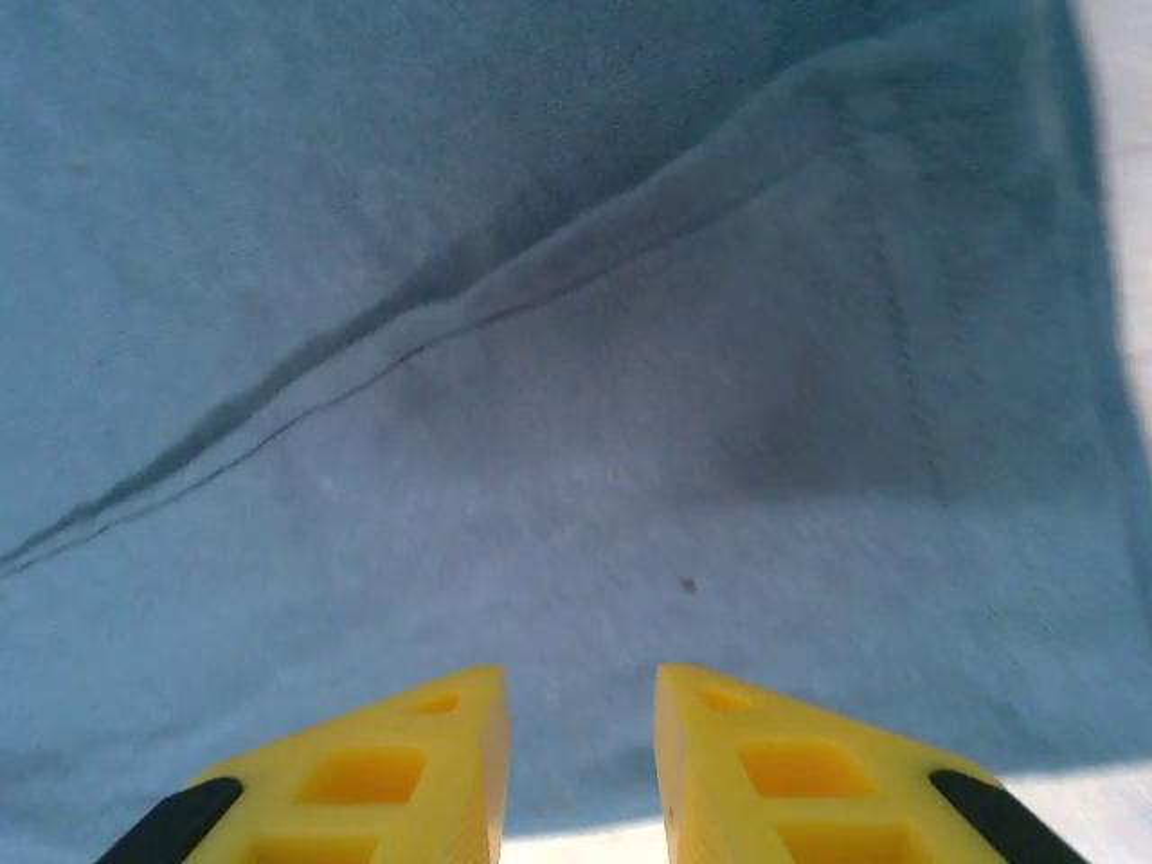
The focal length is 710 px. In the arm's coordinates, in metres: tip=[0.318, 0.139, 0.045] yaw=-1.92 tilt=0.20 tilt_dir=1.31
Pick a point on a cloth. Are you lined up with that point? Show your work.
Cloth: at (589, 342)
Going straight down, the gripper lands at: (615, 549)
Gap right in the picture ≈ -0.004 m
Gap up in the picture ≈ 0.038 m
Picture right, in the arm's axes = (cos(yaw), sin(yaw)) = (cos(-1.92), sin(-1.92)) = (-0.342, -0.940)
Picture up, in the arm's axes = (-sin(yaw), cos(yaw)) = (0.940, -0.342)
Move = gap right × picture right + gap up × picture up = -0.004 × (-0.342, -0.940) + 0.038 × (0.940, -0.342) = (0.037, -0.009) m
New position = tip + move = (0.318, 0.139) + (0.037, -0.009) = (0.355, 0.130) m
Distance to move = √(0.037² + (-0.009)²) = 0.038 m
Lined up (within 0.02 m)? 0.038 ≥ 0.02, so no
